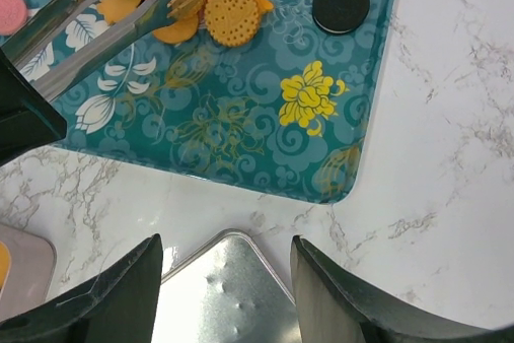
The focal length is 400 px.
The separation between the fingertips and the tray near [194, 108] measures 22.2 centimetres.
The horizontal offset in the image from the tool tip to the orange cookie near [232, 14] is 0.7 centimetres right.
